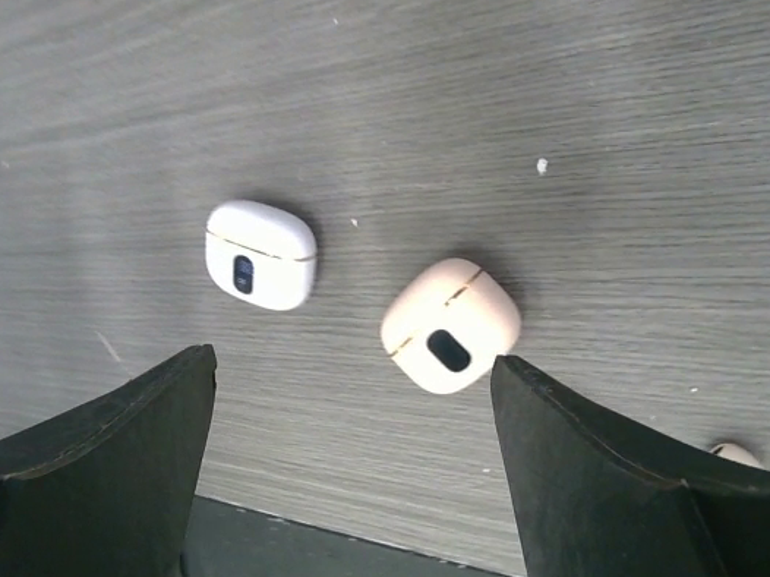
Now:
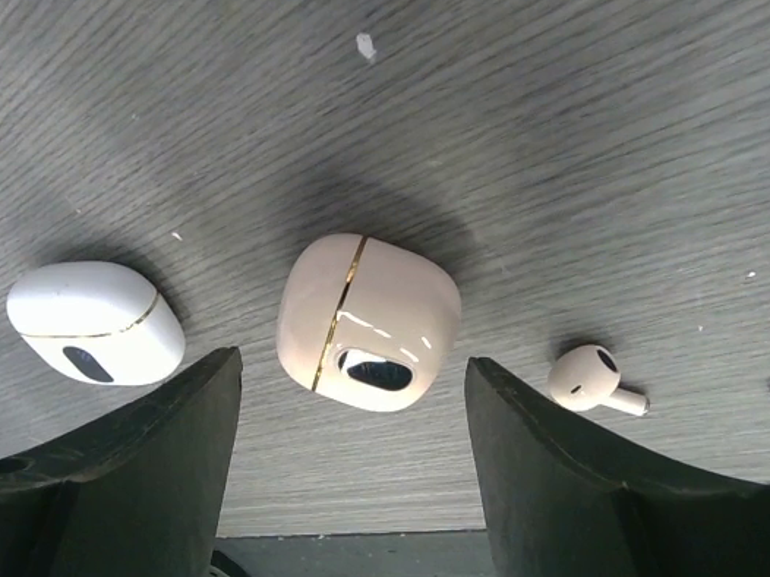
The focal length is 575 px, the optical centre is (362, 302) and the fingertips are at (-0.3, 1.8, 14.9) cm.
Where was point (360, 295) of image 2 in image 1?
[464, 301]
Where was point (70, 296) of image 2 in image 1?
[272, 223]
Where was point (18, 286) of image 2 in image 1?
[229, 203]
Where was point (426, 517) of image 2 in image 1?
[383, 526]
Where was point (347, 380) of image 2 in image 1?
[425, 352]
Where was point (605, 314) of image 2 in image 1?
[598, 385]
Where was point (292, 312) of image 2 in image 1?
[404, 299]
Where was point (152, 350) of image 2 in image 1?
[295, 285]
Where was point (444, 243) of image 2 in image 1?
[523, 297]
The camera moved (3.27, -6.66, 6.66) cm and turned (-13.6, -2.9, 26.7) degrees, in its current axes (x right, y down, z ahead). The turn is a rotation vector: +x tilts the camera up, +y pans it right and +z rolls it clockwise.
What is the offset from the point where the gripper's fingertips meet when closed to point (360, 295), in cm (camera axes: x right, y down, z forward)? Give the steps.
Same point in image 1: (464, 301)
Lens distortion: small
With the camera's turn undone = (464, 301) rotated by (13.6, 2.9, -26.7) degrees = (454, 110)
Disparity in y = 110 - 295 = -185 px
Pixels from centre = 110 - 302 = -192 px
Depth = (focal length * move down - pixels from centre * move ahead) / disparity = (575 * (-6.66) - (-192) * 6.66) / (-185) = (-3829.5 - (-1278.72)) / (-185) = -2550.78 / (-185) = 13.8 cm
Right of the camera = (x - centre x) * depth / focal length = (360 - 362) * 13.8 / 575 = 0.0 cm
Down from the camera = (y - centre y) * depth / focal length = (295 - 302) * 13.8 / 575 = -0.2 cm
Offset = (right, down, depth) - fingertips = (0.0, -0.2, 13.8) - (-0.3, 1.8, 14.9) = (0.3, -2.0, -1.1) cm
Between the fingers? no
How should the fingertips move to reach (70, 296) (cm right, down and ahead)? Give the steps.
Same point in image 1: (272, 223)
Lens distortion: small
With the camera's turn undone = (272, 223) rotated by (13.6, 2.9, -26.7) degrees = (237, 129)
Disparity in x = 237 - 70 = 167 px
Pixels from centre = 237 - 362 = -125 px
Depth = (focal length * move right - pixels from centre * move ahead) / disparity = (575 * 3.27 - (-125) * 6.66) / 167 = (1880.25 - (-832.5)) / 167 = 2712.75 / 167 = 16.2 cm
Right of the camera = (x - centre x) * depth / focal length = (70 - 362) * 16.2 / 575 = -8.2 cm
Down from the camera = (y - centre y) * depth / focal length = (296 - 302) * 16.2 / 575 = -0.2 cm
Offset = (right, down, depth) - fingertips = (-8.2, -0.2, 16.2) - (-0.3, 1.8, 14.9) = (-7.9, -2.0, 1.3) cm
Between the fingers? no
